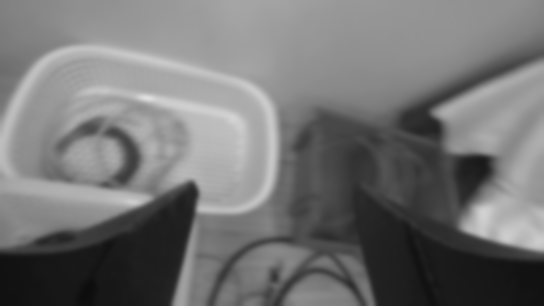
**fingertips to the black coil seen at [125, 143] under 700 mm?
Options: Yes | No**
Yes

